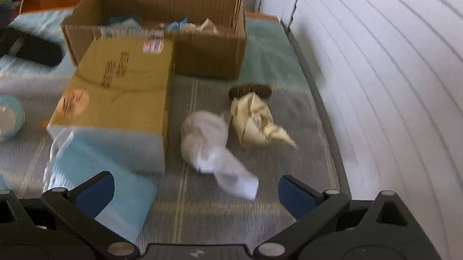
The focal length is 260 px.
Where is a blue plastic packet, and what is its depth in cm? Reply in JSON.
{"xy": [129, 195], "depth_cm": 17.6}
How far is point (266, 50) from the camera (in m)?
0.355
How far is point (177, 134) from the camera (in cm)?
25.0
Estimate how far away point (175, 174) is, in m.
0.222
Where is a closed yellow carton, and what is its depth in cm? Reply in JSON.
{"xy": [117, 94], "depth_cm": 20.0}
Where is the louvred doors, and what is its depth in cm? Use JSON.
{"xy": [377, 53], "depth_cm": 19.4}
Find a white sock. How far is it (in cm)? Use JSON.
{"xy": [216, 152], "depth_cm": 19.7}
